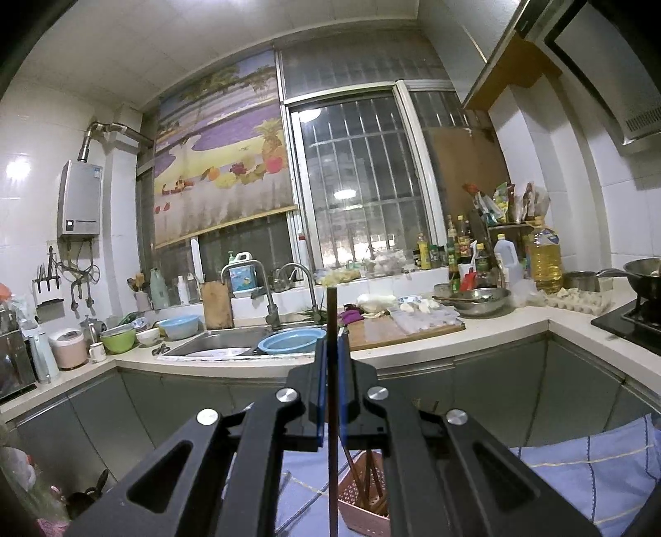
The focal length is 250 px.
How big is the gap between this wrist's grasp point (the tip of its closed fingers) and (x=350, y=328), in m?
0.818

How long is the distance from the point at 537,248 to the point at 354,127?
1.228 meters

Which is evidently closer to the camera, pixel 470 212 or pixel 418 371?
pixel 418 371

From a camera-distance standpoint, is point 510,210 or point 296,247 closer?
point 510,210

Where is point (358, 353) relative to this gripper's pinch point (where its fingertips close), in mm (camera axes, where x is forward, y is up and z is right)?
(606, -174, 73)

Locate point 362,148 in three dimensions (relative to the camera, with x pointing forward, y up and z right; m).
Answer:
(1.376, 0.806, 0.173)

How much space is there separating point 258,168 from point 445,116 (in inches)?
46.34

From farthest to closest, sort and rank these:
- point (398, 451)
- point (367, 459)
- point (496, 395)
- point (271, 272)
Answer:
point (271, 272)
point (496, 395)
point (367, 459)
point (398, 451)

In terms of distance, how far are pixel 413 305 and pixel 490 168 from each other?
0.951 metres

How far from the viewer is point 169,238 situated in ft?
4.624

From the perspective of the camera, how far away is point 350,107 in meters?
1.348

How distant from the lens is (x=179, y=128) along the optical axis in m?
1.324

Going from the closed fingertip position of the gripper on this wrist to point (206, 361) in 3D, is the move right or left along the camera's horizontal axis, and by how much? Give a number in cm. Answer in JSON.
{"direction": "left", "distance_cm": 46.9}

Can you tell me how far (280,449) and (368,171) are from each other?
1518 mm

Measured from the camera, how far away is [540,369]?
2.065ft

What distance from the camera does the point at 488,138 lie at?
1.105m

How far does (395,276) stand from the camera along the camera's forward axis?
3.891ft

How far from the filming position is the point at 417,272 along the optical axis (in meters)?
1.172

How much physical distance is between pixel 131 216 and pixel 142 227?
5.68 inches

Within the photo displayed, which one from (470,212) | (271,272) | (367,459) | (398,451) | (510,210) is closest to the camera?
(398,451)

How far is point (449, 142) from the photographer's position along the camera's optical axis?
1.149 m

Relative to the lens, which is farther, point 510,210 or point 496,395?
point 510,210

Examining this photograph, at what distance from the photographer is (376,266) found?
120.5 centimetres

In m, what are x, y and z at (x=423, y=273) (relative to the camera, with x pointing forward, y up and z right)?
(1.167, 0.046, 0.432)

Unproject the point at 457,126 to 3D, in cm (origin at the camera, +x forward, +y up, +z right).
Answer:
(120.4, 96.0, 76.3)

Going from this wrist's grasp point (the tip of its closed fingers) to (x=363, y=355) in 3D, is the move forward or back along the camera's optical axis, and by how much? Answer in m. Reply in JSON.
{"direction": "forward", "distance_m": 0.587}

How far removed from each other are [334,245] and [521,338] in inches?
41.92
